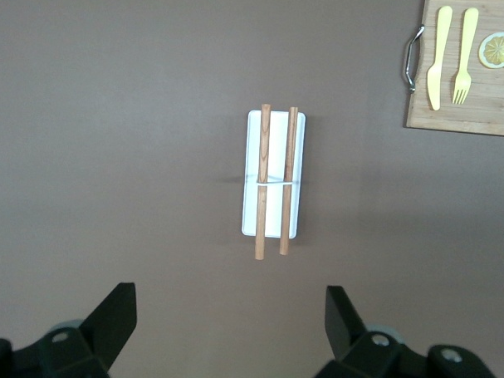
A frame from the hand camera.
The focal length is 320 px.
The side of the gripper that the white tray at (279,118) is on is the right.
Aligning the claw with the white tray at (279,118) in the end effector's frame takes 55 mm to the right and 134 mm up.
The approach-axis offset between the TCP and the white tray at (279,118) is 378 mm.
